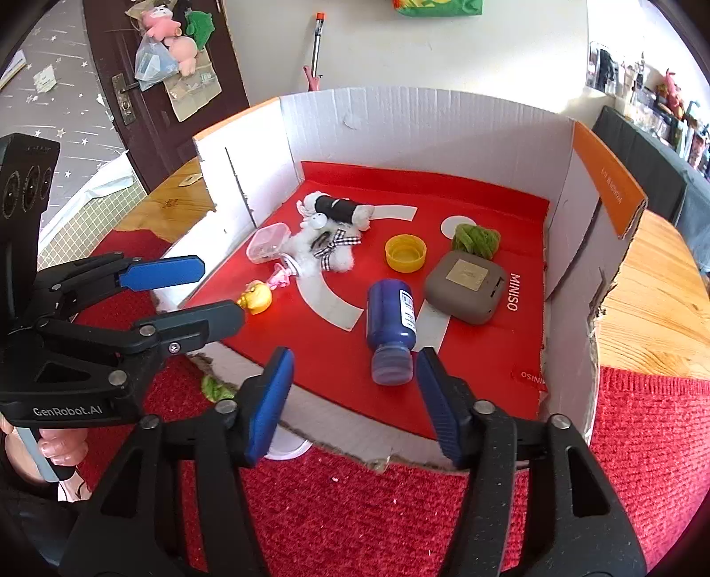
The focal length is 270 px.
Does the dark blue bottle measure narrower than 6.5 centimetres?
Yep.
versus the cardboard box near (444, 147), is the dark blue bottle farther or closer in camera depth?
closer
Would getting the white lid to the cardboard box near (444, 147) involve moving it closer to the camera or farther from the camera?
farther
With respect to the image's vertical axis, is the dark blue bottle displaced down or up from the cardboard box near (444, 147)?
down
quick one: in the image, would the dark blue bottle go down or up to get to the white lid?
down
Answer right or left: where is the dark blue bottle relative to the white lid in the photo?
right
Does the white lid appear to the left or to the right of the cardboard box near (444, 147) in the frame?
left
